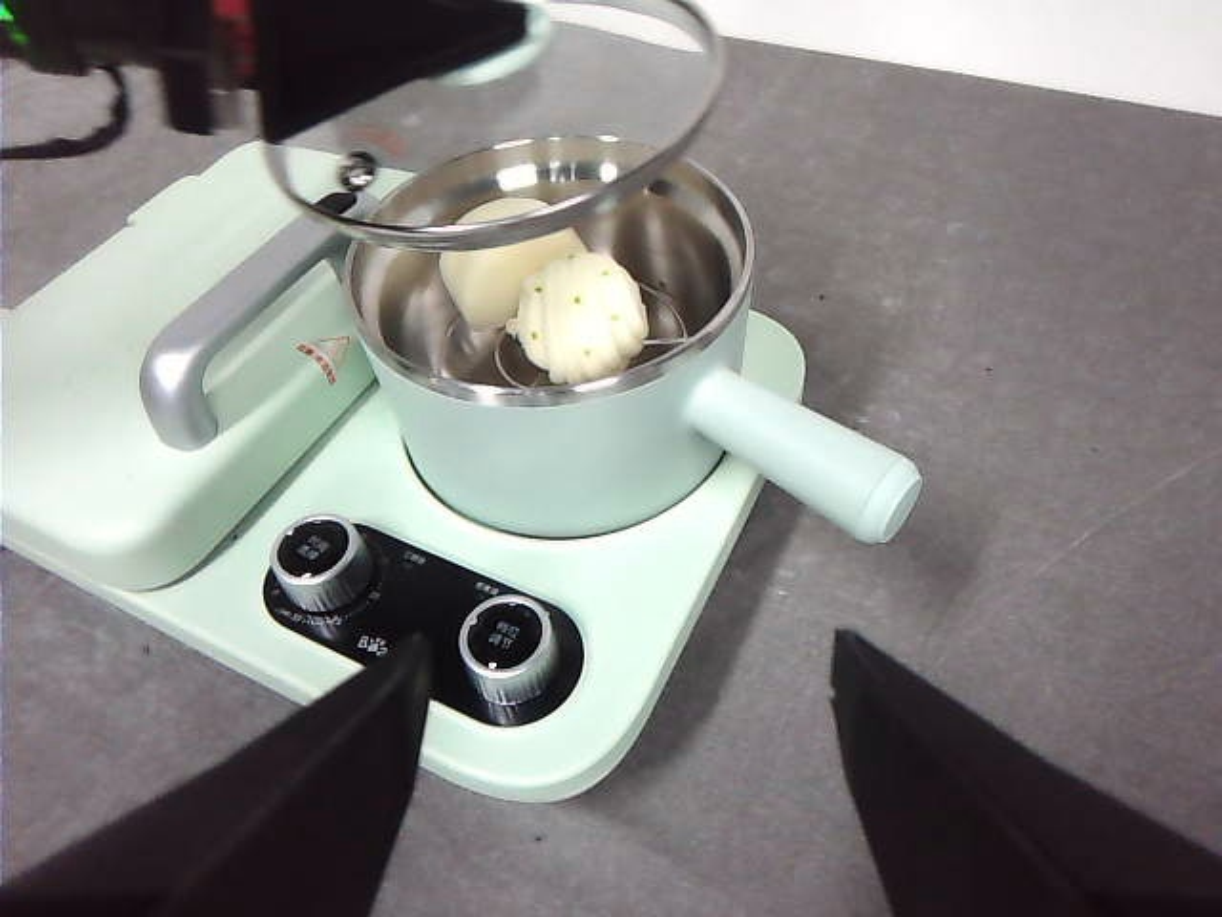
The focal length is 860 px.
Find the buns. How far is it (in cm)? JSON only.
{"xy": [539, 298], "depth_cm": 34.4}
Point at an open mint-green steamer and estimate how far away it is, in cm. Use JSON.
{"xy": [573, 447], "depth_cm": 30.6}
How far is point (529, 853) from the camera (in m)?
0.326
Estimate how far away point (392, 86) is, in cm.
28.3
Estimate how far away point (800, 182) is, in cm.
59.7
